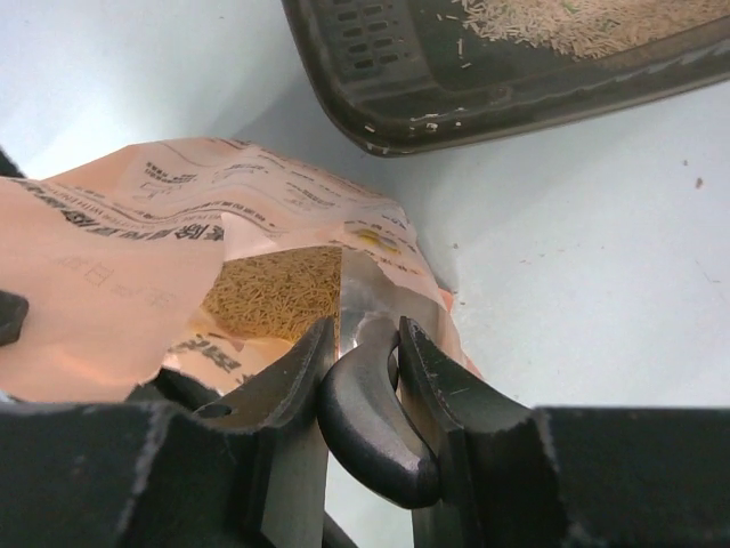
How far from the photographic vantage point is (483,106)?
26.7cm

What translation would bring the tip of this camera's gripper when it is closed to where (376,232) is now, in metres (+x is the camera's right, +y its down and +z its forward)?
(0.004, -0.035, 0.037)

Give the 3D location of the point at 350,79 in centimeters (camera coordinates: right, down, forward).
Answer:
(-1.2, -12.2, 27.5)

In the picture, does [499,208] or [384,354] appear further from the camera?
[499,208]

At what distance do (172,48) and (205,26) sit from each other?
32 millimetres

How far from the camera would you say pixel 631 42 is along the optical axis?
327mm

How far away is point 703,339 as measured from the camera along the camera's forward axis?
0.371 m

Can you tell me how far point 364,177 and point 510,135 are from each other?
0.394 feet

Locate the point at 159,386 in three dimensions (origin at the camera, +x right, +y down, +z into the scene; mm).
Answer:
(-197, 102, 414)

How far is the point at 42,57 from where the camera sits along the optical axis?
35.9 centimetres

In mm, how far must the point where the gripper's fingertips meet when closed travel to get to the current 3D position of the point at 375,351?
31

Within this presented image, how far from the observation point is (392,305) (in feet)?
0.509

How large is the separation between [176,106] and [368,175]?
167 millimetres

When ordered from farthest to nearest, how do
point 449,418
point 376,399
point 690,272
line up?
point 690,272, point 376,399, point 449,418

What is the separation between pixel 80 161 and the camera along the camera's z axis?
374mm

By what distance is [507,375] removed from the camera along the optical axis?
38.7 centimetres

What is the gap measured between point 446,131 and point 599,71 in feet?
0.305

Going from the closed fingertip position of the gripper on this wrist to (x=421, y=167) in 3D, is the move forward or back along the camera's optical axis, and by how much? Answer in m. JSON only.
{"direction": "forward", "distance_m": 0.209}

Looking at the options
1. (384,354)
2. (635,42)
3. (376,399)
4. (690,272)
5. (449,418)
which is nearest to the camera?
(449,418)

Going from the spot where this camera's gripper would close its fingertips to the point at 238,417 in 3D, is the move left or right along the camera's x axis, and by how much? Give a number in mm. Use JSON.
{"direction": "left", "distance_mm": 20}

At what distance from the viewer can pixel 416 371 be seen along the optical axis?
97 millimetres

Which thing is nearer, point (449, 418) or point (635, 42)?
point (449, 418)

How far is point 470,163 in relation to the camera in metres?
0.355

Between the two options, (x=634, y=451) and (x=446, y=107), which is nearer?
(x=634, y=451)

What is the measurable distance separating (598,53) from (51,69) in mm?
432

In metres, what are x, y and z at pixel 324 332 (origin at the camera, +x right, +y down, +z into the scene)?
(-0.013, 0.016, 0.127)
